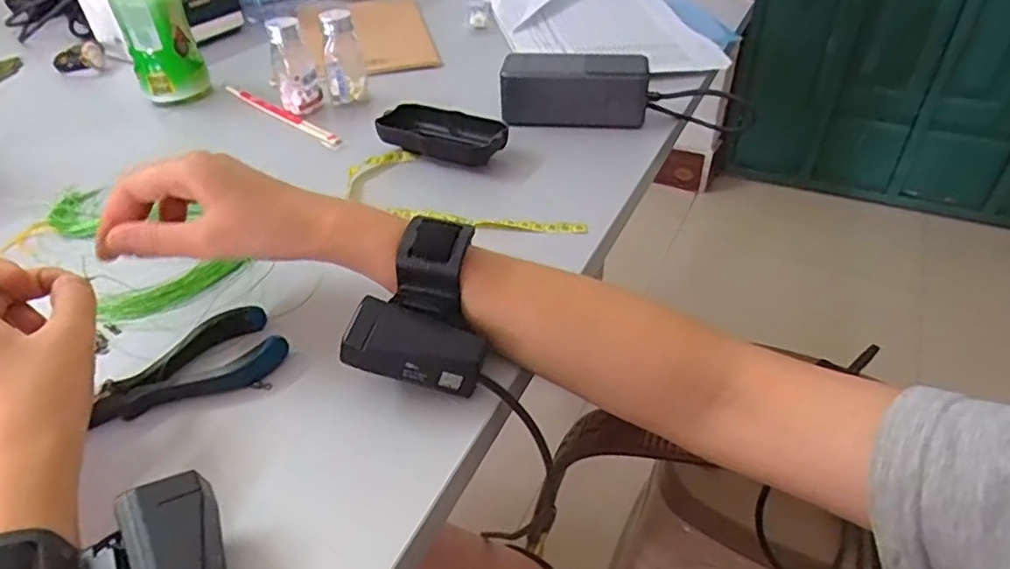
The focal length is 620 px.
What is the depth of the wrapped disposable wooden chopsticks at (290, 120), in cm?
59.0
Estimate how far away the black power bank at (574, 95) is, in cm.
54.1
